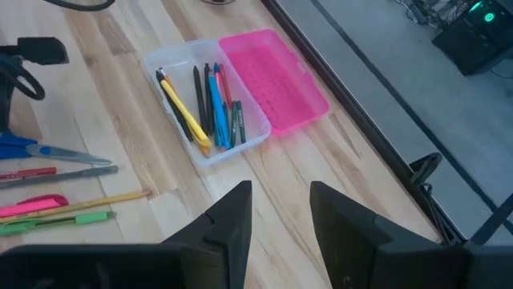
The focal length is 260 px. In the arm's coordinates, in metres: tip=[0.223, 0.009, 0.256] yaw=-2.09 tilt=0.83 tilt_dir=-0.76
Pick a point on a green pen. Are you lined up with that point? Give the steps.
Green pen: pixel (13, 228)
Where the gripper would land if lowered vertically: (210, 245)
Offset right in the image ≈ -0.231 m
Offset up in the image ≈ 0.012 m
Image right, in the arm's axes = (cos(yaw), sin(yaw)) = (cos(-2.09), sin(-2.09)) = (-0.496, -0.868)
Image up, in the arm's axes = (-sin(yaw), cos(yaw)) = (0.868, -0.496)
Move = offset right * image right + offset up * image up = -0.231 * (-0.496, -0.868) + 0.012 * (0.868, -0.496) = (0.125, 0.195) m
New position = tip + move = (0.223, 0.009) + (0.125, 0.195) = (0.348, 0.204) m
Length of the move = sqrt(0.125^2 + 0.195^2) = 0.232 m
Lined up (within 0.02 m)? 0.232 >= 0.02, so no
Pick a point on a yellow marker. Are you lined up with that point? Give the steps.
Yellow marker: pixel (203, 141)
Where the gripper would land if lowered vertically: (210, 245)
Offset right in the image ≈ -0.023 m
Offset up in the image ≈ 0.148 m
Image right, in the arm's axes = (cos(yaw), sin(yaw)) = (cos(-2.09), sin(-2.09)) = (-0.496, -0.868)
Image up, in the arm's axes = (-sin(yaw), cos(yaw)) = (0.868, -0.496)
Move = offset right * image right + offset up * image up = -0.023 * (-0.496, -0.868) + 0.148 * (0.868, -0.496) = (0.140, -0.053) m
New position = tip + move = (0.223, 0.009) + (0.140, -0.053) = (0.363, -0.044) m
Length of the move = sqrt(0.140^2 + (-0.053)^2) = 0.150 m
Lined up (within 0.02 m)? 0.150 >= 0.02, so no
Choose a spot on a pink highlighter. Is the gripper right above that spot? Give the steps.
Pink highlighter: pixel (42, 203)
Where the gripper would land if lowered vertically: (210, 245)
Offset right in the image ≈ -0.209 m
Offset up in the image ≈ 0.041 m
Image right, in the arm's axes = (cos(yaw), sin(yaw)) = (cos(-2.09), sin(-2.09)) = (-0.496, -0.868)
Image up, in the arm's axes = (-sin(yaw), cos(yaw)) = (0.868, -0.496)
Move = offset right * image right + offset up * image up = -0.209 * (-0.496, -0.868) + 0.041 * (0.868, -0.496) = (0.139, 0.161) m
New position = tip + move = (0.223, 0.009) + (0.139, 0.161) = (0.362, 0.170) m
Length of the move = sqrt(0.139^2 + 0.161^2) = 0.213 m
Lined up (within 0.02 m)? 0.213 >= 0.02, so no
